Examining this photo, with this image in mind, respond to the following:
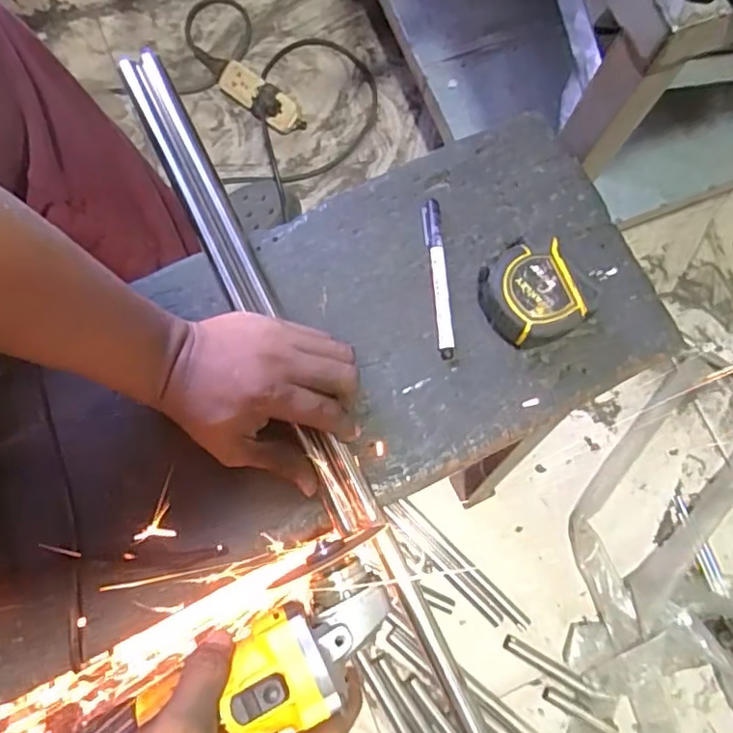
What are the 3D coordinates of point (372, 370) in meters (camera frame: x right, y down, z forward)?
(0.005, 0.003, 0.488)

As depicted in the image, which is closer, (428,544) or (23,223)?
(23,223)

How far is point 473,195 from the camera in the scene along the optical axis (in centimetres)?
52.4

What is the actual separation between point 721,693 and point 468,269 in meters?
0.703

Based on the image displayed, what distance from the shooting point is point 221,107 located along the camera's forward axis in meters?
0.980

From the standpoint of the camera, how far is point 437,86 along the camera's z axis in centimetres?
82.9

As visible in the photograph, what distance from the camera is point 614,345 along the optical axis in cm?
48.5

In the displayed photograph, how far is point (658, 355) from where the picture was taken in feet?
1.621

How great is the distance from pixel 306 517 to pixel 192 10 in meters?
0.914

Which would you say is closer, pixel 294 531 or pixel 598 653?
pixel 294 531

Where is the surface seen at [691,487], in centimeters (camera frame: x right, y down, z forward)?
(45.6, 17.0, 86.1)

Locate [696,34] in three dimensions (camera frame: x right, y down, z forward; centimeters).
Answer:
(21.9, -22.0, 40.6)

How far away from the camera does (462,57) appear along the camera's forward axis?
32.72 inches

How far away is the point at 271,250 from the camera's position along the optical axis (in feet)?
1.660

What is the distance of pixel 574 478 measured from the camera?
0.848m

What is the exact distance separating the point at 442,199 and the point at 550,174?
3.68 inches

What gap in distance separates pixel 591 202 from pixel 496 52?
447 mm

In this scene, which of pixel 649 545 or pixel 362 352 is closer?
pixel 362 352

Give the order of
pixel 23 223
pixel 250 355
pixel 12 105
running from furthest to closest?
pixel 12 105
pixel 250 355
pixel 23 223

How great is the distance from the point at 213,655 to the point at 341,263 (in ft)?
0.979

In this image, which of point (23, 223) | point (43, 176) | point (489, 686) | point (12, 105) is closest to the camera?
point (23, 223)

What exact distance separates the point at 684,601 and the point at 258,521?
2.087 feet

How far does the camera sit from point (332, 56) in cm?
99.9
